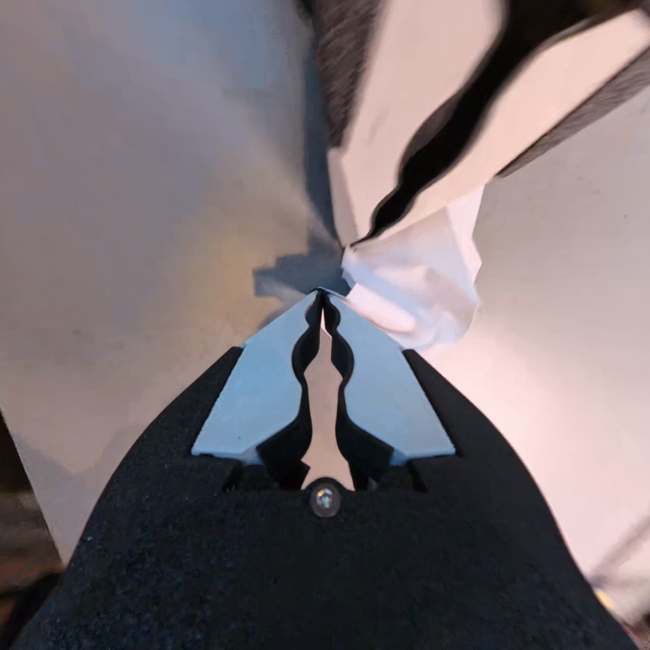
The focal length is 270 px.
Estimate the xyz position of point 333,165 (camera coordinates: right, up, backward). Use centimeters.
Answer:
(0.3, 4.9, -8.5)

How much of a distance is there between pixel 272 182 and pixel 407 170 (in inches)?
2.50

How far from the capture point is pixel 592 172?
0.144m

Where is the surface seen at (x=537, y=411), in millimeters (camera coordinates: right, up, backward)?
(167, -68, -215)

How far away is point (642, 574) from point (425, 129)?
0.641 m

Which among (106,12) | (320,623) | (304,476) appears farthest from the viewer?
(304,476)

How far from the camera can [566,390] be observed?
208mm

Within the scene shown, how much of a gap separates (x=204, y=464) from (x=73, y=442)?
181mm

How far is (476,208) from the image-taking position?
14.3 cm

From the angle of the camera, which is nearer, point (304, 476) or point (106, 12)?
point (106, 12)

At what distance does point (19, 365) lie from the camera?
14.9 centimetres

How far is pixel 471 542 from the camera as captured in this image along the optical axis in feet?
0.152

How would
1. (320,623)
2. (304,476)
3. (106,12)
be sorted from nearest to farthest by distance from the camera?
(320,623), (106,12), (304,476)

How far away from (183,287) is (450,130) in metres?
0.134

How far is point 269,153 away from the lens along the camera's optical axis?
12.4 cm

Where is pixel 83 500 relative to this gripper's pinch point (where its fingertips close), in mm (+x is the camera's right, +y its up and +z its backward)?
(-174, -141, -44)

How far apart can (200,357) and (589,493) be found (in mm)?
388

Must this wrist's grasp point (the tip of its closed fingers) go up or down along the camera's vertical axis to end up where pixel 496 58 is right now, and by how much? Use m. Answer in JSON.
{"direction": "up", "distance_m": 0.050}

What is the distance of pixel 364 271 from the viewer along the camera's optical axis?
150mm

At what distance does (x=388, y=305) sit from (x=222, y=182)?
0.106 metres

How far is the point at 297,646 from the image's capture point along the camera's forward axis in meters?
0.037

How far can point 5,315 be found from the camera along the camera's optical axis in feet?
0.453

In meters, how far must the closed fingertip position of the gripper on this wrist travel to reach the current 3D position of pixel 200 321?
0.070

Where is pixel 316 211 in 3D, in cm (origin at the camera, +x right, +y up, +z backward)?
(-0.4, 5.7, -13.6)

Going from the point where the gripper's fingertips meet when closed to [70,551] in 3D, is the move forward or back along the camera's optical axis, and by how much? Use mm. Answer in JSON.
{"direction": "forward", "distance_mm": 64}

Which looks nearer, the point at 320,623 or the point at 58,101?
the point at 320,623

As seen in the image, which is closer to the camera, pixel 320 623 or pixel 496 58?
pixel 320 623
